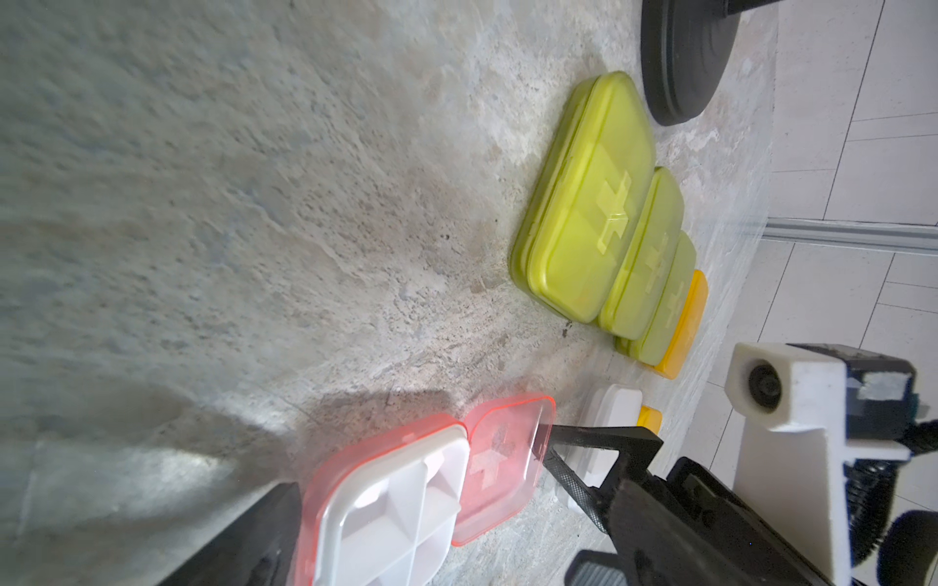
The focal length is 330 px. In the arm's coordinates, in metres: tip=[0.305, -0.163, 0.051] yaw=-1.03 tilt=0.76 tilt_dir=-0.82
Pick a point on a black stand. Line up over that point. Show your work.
Black stand: at (689, 29)
Going straight down, the gripper lands at: (409, 450)
Offset right in the picture: about 0.179 m
Offset up in the picture: about 0.152 m
Picture right, in the arm's axes = (cos(yaw), sin(yaw)) = (cos(-1.03), sin(-1.03)) = (0.515, -0.857)
Picture up, in the arm's axes = (-sin(yaw), cos(yaw)) = (0.857, 0.515)
Move = offset right * picture right + offset up * picture up = 0.179 * (0.515, -0.857) + 0.152 * (0.857, 0.515) = (0.222, -0.075) m
Goal = tip + move = (0.305, -0.163) + (0.222, -0.075) = (0.527, -0.238) m
Length of the move = sqrt(0.222^2 + (-0.075)^2) = 0.234 m
Lined up already (within 0.02 m)? 0.234 >= 0.02, so no
